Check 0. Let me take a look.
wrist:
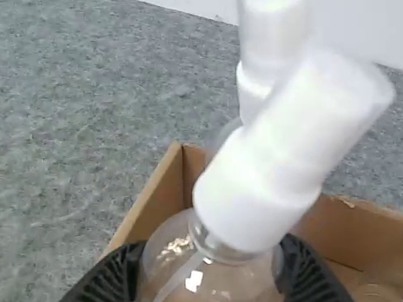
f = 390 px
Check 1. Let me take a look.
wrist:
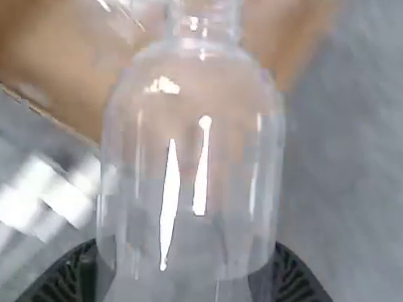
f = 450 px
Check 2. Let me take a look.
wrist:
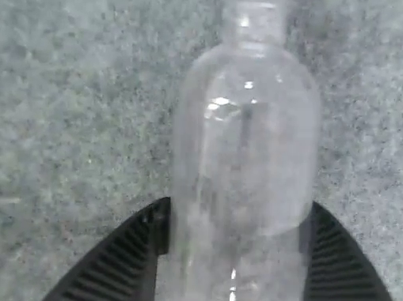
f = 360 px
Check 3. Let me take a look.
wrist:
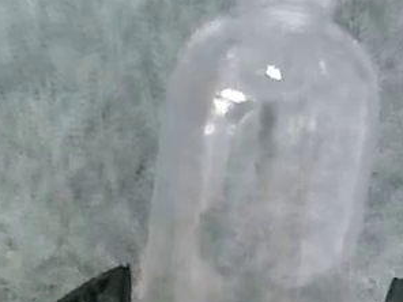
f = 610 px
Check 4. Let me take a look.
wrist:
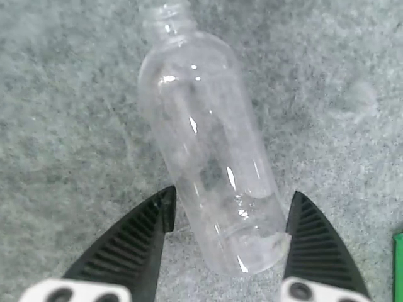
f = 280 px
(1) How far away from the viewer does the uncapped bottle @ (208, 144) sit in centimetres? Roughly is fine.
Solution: The uncapped bottle @ (208, 144) sits 14 centimeters from the camera.
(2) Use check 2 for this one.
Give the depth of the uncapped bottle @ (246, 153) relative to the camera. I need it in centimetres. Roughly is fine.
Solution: The camera sees the uncapped bottle @ (246, 153) at a depth of 13 centimeters.
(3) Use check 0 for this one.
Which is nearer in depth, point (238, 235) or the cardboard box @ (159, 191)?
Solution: Between the cardboard box @ (159, 191) and point (238, 235), the nearer to the camera turns out to be point (238, 235).
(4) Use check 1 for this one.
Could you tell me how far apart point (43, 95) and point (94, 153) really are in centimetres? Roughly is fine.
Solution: Measured in 3D, the distance from point (43, 95) to point (94, 153) is 4 centimeters.
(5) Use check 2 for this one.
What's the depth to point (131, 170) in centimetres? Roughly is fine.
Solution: Relative to the camera, point (131, 170) sits at a depth of 14 centimeters.
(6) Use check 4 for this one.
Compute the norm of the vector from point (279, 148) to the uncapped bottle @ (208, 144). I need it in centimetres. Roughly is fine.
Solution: Straight-line distance, point (279, 148) to the uncapped bottle @ (208, 144): 4 centimeters.
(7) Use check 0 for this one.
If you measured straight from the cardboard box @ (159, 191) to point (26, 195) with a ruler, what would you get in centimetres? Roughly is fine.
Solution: The cardboard box @ (159, 191) and point (26, 195) are 10 centimeters apart.
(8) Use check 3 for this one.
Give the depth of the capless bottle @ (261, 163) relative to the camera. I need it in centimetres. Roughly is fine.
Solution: Along the camera's viewing axis, the capless bottle @ (261, 163) is 15 centimeters out.
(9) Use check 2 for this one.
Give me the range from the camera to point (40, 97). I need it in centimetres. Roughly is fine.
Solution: Seen from the camera, point (40, 97) lies at a depth of 13 centimeters.
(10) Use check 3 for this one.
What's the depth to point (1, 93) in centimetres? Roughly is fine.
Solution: The z-distance from the camera to point (1, 93) is 13 centimeters.
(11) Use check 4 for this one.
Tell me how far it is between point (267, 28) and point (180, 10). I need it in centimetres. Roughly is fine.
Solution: A string stretched from point (267, 28) to point (180, 10) would measure 4 centimeters.
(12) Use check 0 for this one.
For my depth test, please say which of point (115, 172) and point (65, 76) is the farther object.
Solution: Measured from the camera, the farther of point (115, 172) and point (65, 76) is point (65, 76).
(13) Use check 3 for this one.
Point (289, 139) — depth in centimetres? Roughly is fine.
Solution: The z-distance from the camera to point (289, 139) is 15 centimeters.
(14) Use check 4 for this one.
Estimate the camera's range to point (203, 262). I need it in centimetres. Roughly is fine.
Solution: The camera sees point (203, 262) at a depth of 16 centimeters.
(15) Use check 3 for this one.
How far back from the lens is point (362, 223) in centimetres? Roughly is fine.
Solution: Seen from the camera, point (362, 223) lies at a depth of 16 centimeters.
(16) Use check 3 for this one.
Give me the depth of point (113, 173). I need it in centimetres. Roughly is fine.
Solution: The distance between the lens and point (113, 173) is 14 centimeters.
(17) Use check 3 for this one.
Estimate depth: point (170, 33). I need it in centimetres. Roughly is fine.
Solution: The z-distance from the camera to point (170, 33) is 14 centimeters.
